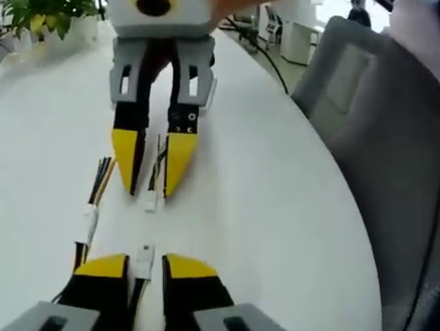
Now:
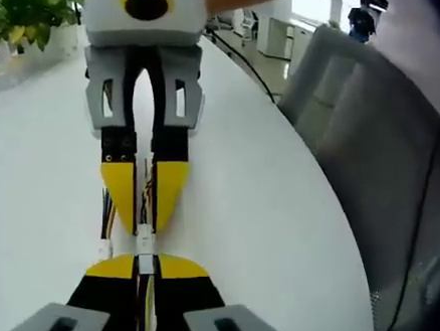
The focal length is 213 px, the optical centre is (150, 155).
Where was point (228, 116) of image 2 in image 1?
[241, 104]
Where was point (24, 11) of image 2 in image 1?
[46, 1]
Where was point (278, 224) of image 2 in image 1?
[285, 212]
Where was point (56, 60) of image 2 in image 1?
[76, 49]
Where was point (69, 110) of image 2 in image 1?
[83, 93]
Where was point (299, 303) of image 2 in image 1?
[302, 303]
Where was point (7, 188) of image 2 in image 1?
[13, 160]
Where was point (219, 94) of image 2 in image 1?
[234, 84]
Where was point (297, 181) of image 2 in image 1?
[309, 171]
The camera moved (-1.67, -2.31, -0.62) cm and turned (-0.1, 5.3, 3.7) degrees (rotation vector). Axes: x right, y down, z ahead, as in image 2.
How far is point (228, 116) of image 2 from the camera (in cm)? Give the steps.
Same point in image 1: (241, 104)
Lens distortion: too large to triangulate
Depth ≈ 29.6 cm
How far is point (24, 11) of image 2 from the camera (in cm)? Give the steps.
Same point in image 1: (46, 1)
Lens distortion: too large to triangulate
Depth ≈ 43.1 cm
